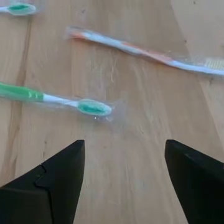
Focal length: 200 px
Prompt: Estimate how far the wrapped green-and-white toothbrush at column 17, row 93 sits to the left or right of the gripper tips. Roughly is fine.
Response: 9 centimeters left.

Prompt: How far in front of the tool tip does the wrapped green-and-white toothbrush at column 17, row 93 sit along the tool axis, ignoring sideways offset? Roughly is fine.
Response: 9 centimeters.

